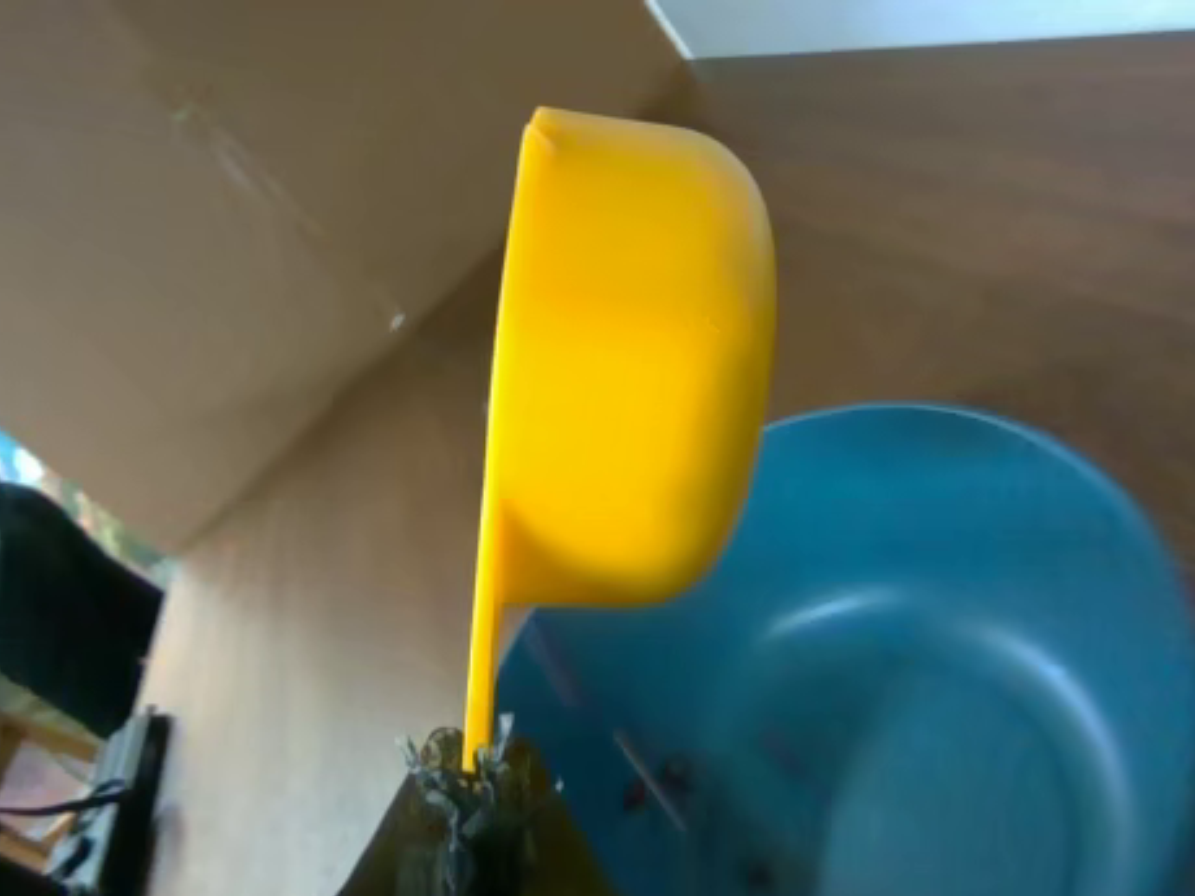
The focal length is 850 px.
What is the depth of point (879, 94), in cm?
55.5
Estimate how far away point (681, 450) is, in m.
0.098
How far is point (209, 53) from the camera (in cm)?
81.1
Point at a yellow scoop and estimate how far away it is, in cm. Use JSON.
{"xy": [635, 341], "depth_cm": 9.7}
